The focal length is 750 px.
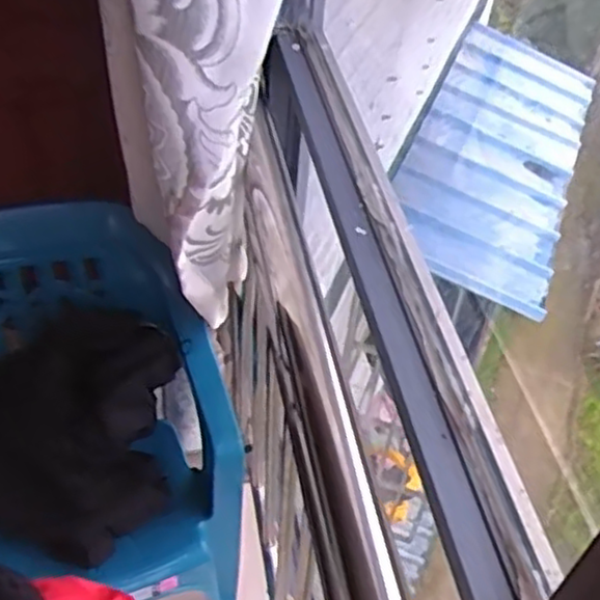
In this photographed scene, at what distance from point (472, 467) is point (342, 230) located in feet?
1.006

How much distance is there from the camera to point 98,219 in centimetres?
115.5

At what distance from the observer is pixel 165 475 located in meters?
1.226

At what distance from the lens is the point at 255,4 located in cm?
59.6

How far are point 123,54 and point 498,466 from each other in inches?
20.04

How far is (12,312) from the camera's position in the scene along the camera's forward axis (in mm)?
1200

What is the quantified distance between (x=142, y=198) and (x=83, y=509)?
0.467 m

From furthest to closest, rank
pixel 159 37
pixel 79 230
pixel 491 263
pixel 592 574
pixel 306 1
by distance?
pixel 491 263, pixel 79 230, pixel 306 1, pixel 159 37, pixel 592 574

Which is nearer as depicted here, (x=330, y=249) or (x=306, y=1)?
(x=306, y=1)

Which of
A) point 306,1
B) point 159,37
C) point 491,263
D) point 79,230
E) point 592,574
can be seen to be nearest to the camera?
point 592,574

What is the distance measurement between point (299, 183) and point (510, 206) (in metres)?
1.606

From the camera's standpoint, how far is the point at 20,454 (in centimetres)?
111.6

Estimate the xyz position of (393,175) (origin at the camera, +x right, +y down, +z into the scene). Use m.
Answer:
(0.355, -0.466, 2.858)

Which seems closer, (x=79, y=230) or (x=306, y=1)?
(x=306, y=1)

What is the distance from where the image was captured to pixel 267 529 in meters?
1.332

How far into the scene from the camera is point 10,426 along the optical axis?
1.124m

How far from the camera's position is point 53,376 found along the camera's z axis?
3.692ft

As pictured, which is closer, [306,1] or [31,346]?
[306,1]

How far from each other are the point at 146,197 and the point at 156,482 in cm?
45.9

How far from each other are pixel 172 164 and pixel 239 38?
140mm

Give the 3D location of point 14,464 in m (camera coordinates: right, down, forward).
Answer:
(-0.425, 0.245, 1.115)

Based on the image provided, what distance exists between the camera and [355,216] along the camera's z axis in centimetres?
79.4

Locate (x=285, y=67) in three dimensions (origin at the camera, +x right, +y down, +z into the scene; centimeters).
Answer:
(-2.0, -33.8, 111.9)
